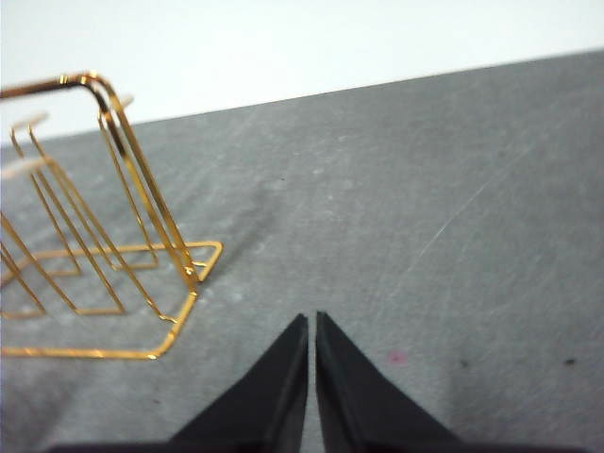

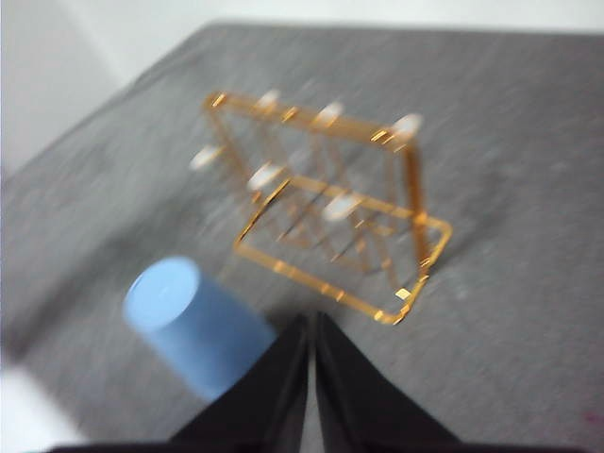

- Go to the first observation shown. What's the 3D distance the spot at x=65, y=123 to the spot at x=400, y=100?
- 25.5 inches
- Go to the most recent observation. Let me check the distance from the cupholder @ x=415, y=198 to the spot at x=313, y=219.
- 7.6 inches
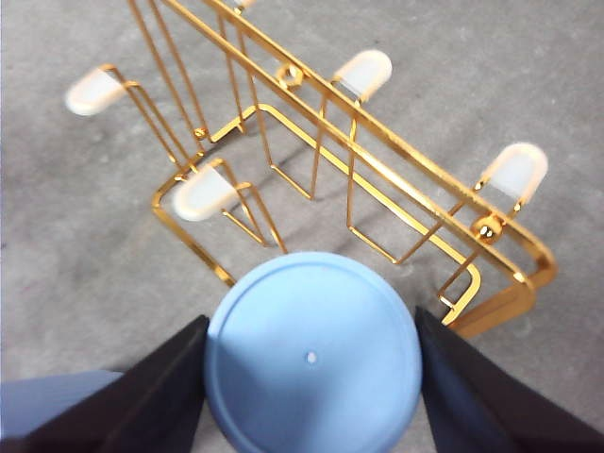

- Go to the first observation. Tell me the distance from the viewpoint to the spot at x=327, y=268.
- 13.0 inches
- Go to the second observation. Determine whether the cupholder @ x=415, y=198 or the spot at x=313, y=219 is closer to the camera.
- the cupholder @ x=415, y=198
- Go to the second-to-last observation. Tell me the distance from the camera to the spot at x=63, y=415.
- 17.2 inches
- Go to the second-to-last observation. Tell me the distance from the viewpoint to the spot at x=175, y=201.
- 24.2 inches
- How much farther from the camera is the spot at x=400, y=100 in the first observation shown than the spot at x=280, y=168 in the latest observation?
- 10.2 inches
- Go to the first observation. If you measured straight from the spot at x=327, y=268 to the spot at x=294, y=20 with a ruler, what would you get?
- 18.8 inches
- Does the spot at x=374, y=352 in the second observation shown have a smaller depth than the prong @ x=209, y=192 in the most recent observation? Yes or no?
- no
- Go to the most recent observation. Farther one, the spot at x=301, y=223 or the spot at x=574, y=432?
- the spot at x=301, y=223
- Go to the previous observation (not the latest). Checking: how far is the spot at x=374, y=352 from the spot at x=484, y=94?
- 15.5 inches
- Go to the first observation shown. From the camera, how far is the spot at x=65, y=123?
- 32.9 inches
